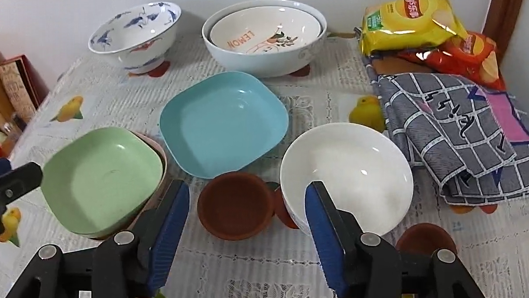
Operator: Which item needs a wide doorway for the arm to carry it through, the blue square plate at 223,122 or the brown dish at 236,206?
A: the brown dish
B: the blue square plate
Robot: B
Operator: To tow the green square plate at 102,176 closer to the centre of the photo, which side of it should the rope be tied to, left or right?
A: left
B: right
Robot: B
